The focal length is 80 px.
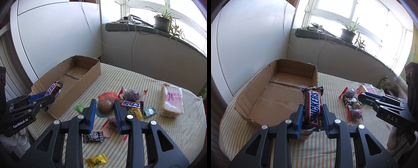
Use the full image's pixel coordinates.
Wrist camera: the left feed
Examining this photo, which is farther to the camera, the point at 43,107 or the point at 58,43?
the point at 58,43

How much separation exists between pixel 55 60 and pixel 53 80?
0.14 m

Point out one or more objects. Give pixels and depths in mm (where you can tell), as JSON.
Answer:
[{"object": "bread pack", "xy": [172, 102]}, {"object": "packaged brown egg", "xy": [105, 108], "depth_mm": 113}, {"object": "potted plant", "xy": [162, 23]}, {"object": "striped cloth", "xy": [116, 148], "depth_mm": 135}, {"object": "bar", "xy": [53, 89], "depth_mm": 147}]

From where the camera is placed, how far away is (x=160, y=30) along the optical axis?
0.37 meters

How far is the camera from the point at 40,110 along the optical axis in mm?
207

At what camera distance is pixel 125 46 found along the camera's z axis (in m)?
0.60

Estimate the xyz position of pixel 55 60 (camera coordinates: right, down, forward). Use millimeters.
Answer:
(-271, -120, 379)

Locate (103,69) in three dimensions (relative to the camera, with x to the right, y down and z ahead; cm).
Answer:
(-0.4, -5.6, 36.0)

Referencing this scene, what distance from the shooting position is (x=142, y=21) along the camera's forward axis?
69.0cm

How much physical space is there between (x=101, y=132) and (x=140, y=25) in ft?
2.15

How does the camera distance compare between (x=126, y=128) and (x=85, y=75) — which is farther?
(x=85, y=75)

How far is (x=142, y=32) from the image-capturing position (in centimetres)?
45.0

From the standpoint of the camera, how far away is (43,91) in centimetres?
14.8

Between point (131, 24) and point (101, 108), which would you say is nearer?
point (101, 108)

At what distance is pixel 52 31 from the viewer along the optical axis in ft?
0.93

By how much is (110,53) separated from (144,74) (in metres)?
0.36

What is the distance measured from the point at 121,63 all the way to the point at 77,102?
591mm

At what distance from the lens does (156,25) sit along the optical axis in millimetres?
386
